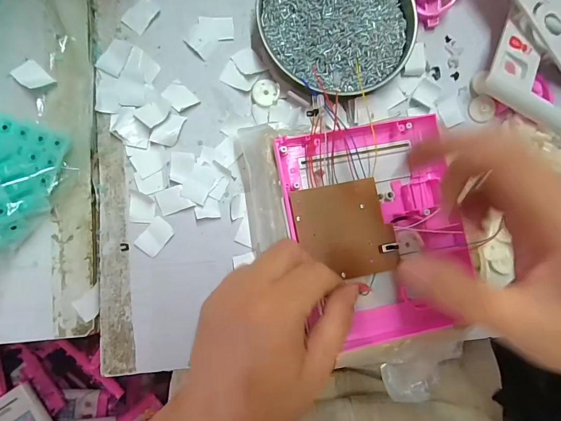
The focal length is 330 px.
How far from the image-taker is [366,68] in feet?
0.928

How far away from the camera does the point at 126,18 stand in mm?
282

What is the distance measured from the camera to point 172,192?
0.896 ft

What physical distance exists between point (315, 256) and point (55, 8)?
288 millimetres

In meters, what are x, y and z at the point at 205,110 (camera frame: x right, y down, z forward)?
(-0.064, -0.086, 0.286)

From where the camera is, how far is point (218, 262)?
278 millimetres

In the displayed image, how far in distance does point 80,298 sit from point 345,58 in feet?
0.941

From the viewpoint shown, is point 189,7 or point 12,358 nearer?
point 189,7

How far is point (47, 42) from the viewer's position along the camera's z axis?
26.7 centimetres

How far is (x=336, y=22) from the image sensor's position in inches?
11.35

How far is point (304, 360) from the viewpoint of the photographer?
0.583ft

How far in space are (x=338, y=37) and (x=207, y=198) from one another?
17.9 centimetres

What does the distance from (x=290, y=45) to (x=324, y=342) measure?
238 millimetres

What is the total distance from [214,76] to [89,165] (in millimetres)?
127

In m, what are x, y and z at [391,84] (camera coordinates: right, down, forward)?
(0.102, -0.115, 0.304)

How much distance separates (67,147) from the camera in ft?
0.840

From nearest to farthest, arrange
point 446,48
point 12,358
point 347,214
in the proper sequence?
point 347,214, point 446,48, point 12,358

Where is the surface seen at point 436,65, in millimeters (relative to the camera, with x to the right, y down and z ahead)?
(146, -136, 312)

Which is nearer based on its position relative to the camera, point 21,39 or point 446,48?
point 21,39

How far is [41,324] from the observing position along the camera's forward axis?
0.249 m

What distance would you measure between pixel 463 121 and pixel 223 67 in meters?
0.226

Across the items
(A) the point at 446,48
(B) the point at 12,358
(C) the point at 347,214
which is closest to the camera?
(C) the point at 347,214
